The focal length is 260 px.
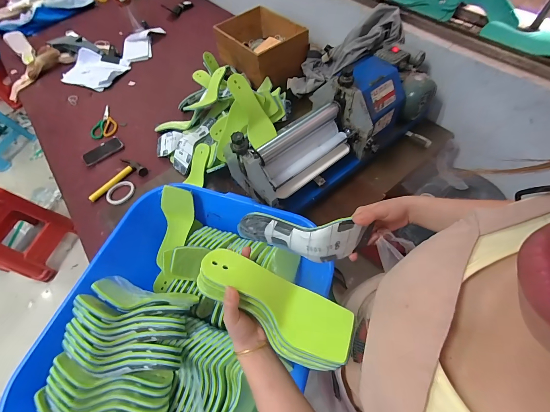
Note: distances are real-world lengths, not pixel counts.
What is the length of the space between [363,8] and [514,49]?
19.55 inches

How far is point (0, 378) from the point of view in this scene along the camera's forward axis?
1.193 metres

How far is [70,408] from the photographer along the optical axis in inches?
19.24

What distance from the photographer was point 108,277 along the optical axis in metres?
0.603

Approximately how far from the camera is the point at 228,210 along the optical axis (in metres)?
0.671

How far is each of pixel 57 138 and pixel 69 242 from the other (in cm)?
78.2

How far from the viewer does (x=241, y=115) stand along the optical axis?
2.439 feet

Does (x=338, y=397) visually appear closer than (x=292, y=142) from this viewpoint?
Yes

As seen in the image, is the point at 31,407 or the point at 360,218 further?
the point at 31,407

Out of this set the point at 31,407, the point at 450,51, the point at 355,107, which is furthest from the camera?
the point at 450,51

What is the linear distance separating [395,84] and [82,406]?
1064mm

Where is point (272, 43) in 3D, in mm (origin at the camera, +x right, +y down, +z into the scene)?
(-12, -723, 1155)

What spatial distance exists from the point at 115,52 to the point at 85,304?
133.4cm

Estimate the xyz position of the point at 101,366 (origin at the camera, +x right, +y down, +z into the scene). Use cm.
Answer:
(-33.1, 30.6, 49.8)

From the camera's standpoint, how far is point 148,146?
3.259 ft

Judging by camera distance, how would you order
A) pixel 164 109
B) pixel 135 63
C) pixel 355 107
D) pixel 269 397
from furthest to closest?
pixel 135 63
pixel 164 109
pixel 355 107
pixel 269 397

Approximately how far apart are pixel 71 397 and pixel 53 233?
1.270m

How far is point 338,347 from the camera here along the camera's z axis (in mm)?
325

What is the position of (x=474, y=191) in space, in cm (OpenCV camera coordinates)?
(66.7, -4.9, 87.1)

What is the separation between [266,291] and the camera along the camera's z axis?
0.372m

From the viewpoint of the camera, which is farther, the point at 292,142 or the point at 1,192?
the point at 1,192

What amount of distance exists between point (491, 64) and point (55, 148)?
1.507m

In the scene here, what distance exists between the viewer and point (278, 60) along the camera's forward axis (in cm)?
108.5
